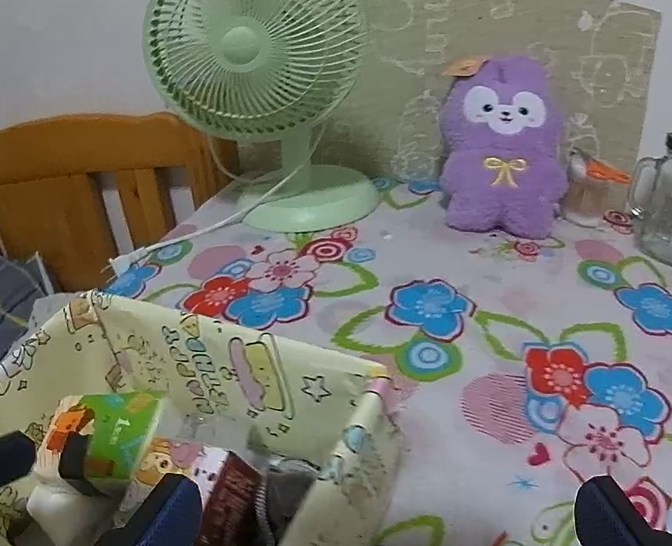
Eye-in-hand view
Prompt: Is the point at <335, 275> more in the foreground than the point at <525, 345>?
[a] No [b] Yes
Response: [a]

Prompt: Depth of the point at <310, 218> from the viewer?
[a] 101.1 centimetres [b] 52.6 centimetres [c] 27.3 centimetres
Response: [b]

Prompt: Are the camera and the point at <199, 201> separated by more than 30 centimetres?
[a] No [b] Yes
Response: [b]

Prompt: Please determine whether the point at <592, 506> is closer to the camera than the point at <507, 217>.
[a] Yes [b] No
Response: [a]

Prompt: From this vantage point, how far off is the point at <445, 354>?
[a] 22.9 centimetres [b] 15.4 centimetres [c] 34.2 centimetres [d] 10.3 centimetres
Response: [c]

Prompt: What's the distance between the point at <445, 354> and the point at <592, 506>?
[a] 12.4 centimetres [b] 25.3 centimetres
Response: [b]

